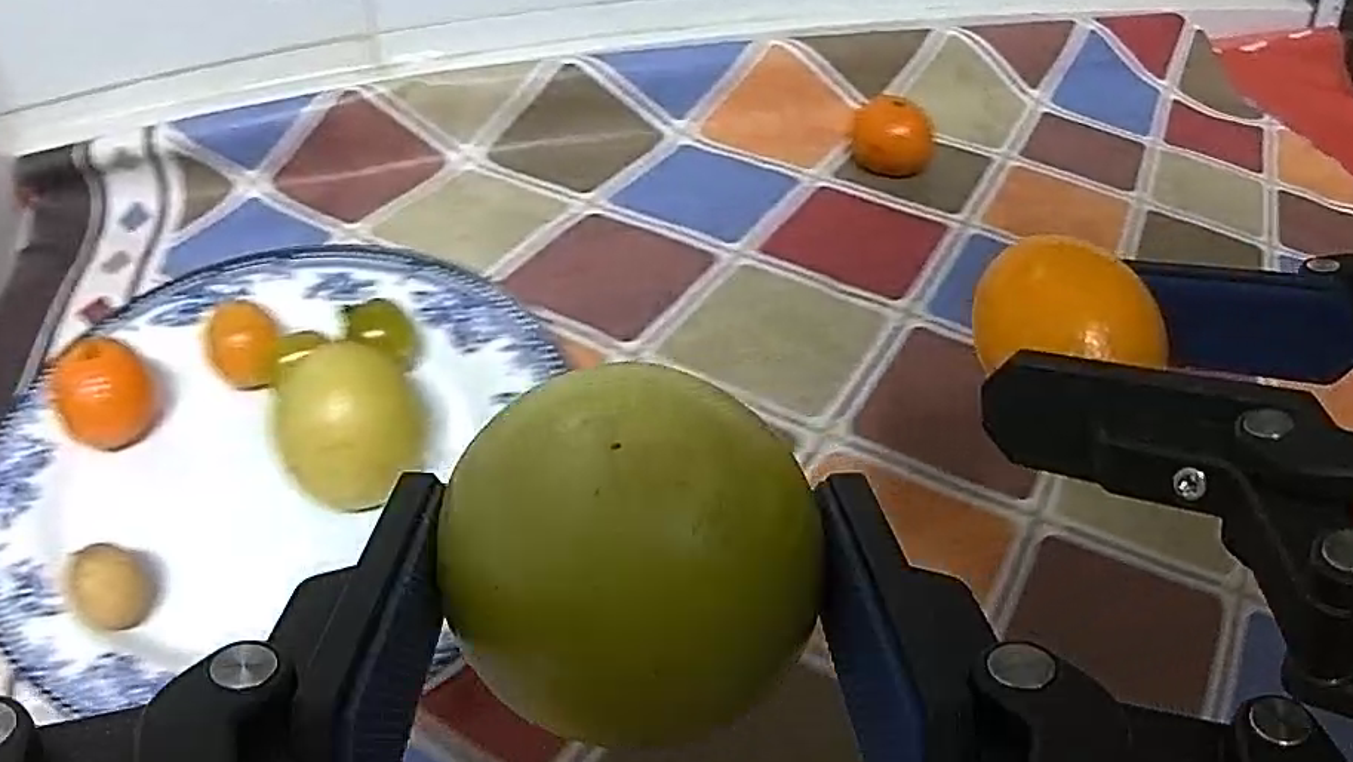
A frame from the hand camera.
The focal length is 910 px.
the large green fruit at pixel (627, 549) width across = 45 mm.
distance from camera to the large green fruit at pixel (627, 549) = 93 mm.
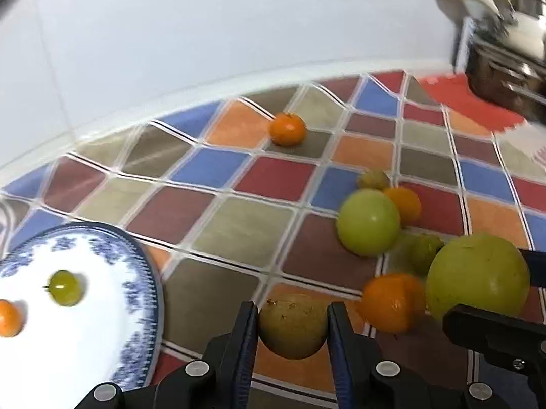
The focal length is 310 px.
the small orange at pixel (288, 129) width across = 41 mm.
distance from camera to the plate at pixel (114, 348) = 170 mm.
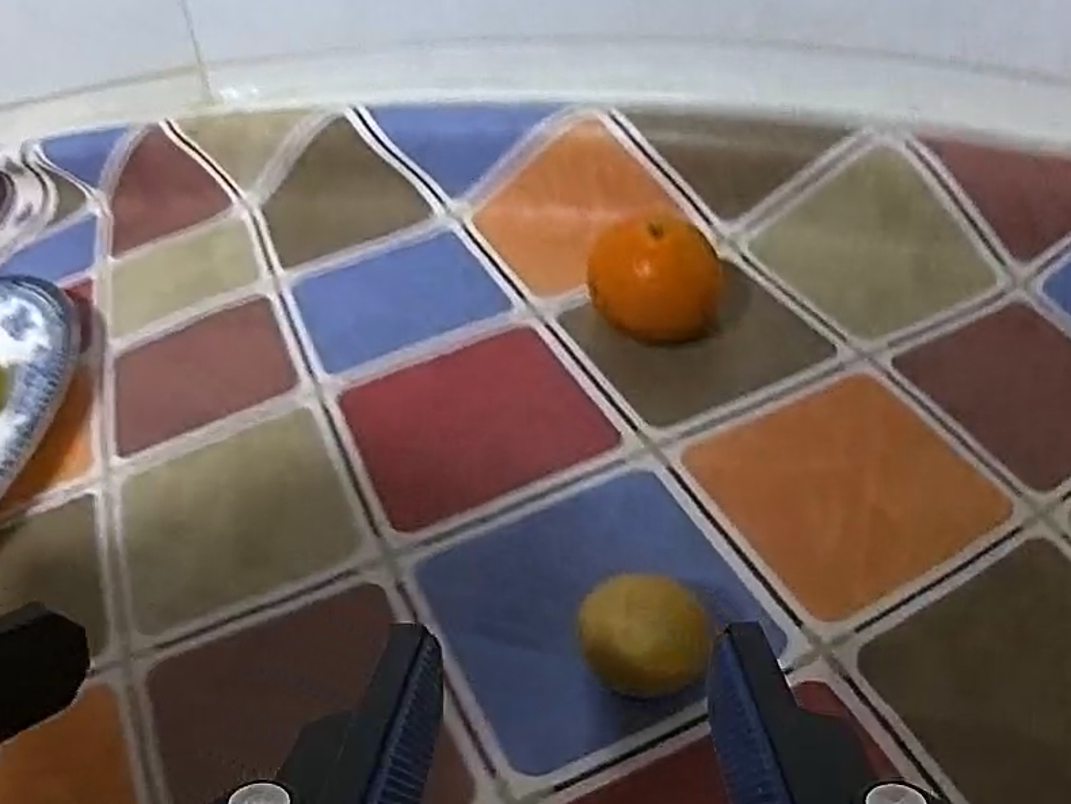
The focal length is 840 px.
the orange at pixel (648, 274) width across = 42 mm.
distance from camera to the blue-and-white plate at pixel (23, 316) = 303 mm.
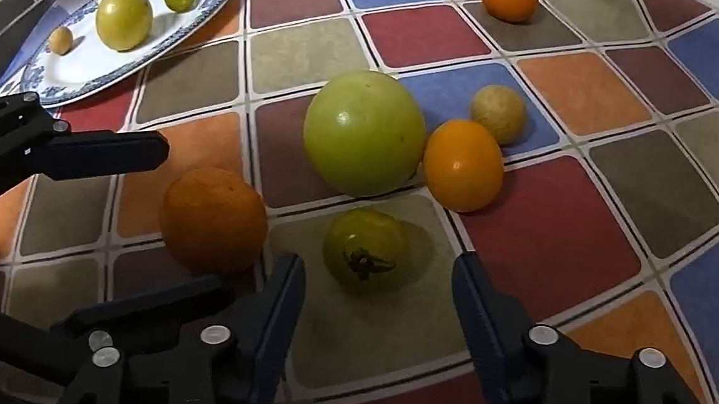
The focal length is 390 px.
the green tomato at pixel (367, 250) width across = 29 mm.
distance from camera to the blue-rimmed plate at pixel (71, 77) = 234 mm.
